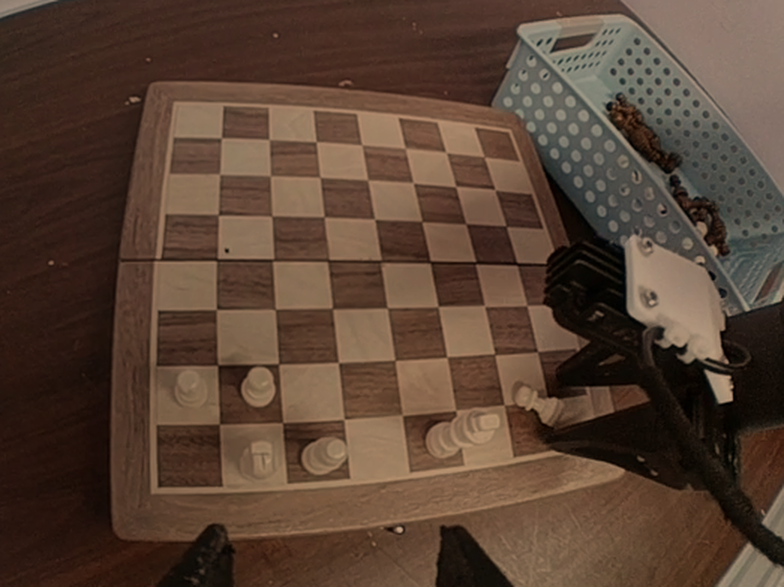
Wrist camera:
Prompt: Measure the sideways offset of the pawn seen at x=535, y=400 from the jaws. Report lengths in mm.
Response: My estimate is 112 millimeters right.

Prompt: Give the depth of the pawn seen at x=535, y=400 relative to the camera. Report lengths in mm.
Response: Somewhere near 264 millimeters.

